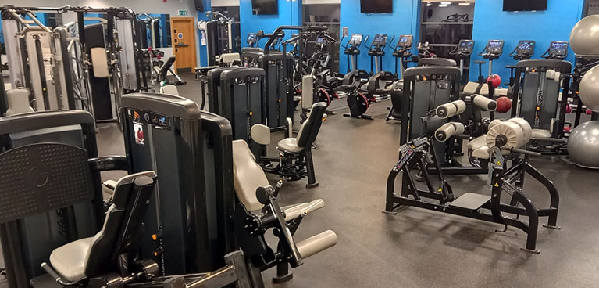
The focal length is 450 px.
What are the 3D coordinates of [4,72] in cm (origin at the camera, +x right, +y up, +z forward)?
(-850, 206, 1304)

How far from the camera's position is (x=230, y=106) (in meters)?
4.91

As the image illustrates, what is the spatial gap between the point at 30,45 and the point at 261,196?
6.01m

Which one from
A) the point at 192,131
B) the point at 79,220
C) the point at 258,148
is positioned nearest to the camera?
the point at 192,131

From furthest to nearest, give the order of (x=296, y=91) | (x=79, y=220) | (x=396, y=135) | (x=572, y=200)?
(x=296, y=91) → (x=396, y=135) → (x=572, y=200) → (x=79, y=220)

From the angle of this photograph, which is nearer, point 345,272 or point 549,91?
point 345,272

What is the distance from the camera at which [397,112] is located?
8359 millimetres

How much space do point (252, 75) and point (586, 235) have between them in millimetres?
3588

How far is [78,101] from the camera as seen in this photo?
8.63 meters

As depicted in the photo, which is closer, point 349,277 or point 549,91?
point 349,277

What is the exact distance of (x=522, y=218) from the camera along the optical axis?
415 centimetres

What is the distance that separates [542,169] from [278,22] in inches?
421

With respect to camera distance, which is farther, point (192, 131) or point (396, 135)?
point (396, 135)

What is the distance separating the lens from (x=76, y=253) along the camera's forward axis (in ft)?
7.06

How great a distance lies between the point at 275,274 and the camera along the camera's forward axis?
315 centimetres

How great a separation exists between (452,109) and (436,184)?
3.77 ft

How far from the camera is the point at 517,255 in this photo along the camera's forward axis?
3.46 meters

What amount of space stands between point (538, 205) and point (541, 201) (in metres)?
0.12

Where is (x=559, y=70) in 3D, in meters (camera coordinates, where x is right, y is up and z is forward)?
(3.56, 1.00, 6.20)

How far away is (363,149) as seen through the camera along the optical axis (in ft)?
21.5

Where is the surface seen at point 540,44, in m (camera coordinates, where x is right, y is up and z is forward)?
(5.61, 2.32, 10.56)

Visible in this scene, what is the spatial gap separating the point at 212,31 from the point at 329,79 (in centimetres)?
550

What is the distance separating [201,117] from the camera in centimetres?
221
